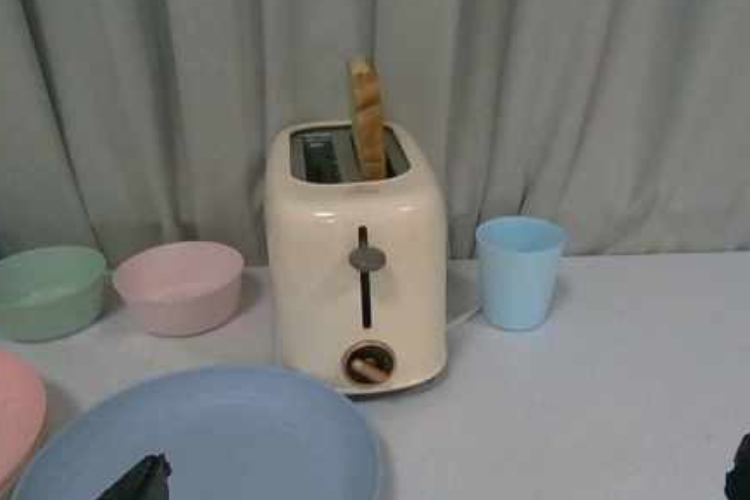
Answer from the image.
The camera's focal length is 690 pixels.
Question: Report fingertip-to-toaster at pixel x=356, y=245 range. (Unit: centimetres) No need to be exact. Write numbers in words.
Answer: thirty-seven centimetres

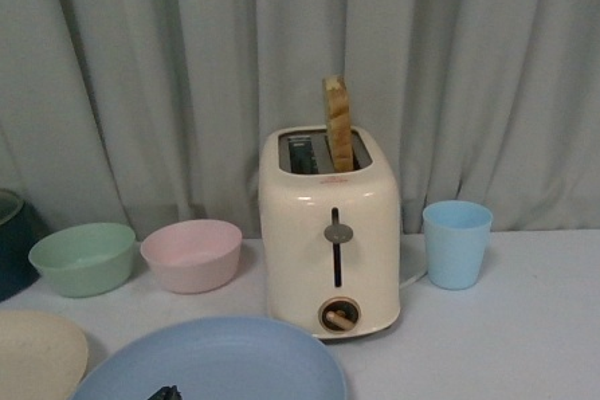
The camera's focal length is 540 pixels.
Question: Report fingertip-to-toaster at pixel x=330, y=223 range. (Unit: centimetres) No need to be exact. Write numbers in words.
Answer: thirty-seven centimetres

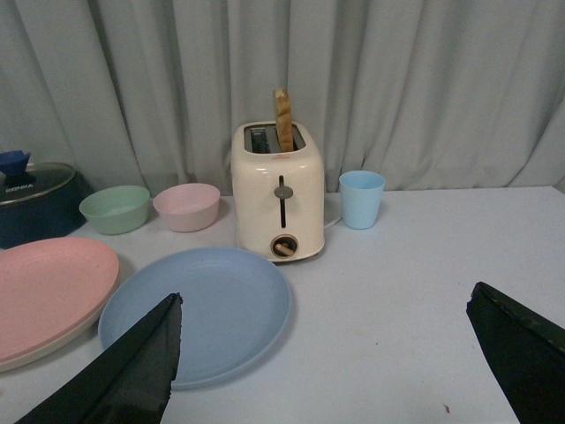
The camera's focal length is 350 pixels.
Question: Report fingertip-to-toaster at pixel x=279, y=187 range. (Unit: centimetres) No need to be exact. Write numbers in words.
Answer: thirty-six centimetres

